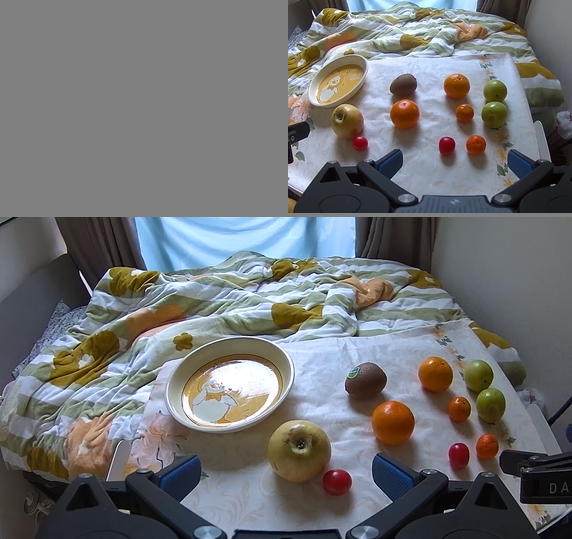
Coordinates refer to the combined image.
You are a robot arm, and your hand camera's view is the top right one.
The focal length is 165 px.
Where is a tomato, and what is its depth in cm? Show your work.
Position in the image: (446, 145)
Edge pixels: (445, 156), (448, 136)
Span in the image = √((448 − 445)² + (156 − 136)²) = 20 px
True span ≈ 3.5 cm
Distance from the camera = focal length × true span / span in the image = 165 × 3.5 / 20 = 28.9 cm
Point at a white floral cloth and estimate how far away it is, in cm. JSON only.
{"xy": [430, 69], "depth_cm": 41.9}
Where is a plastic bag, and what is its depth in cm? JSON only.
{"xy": [567, 124], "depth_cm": 66.0}
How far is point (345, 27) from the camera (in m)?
0.763
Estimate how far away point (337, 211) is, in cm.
3.9
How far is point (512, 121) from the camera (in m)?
0.334
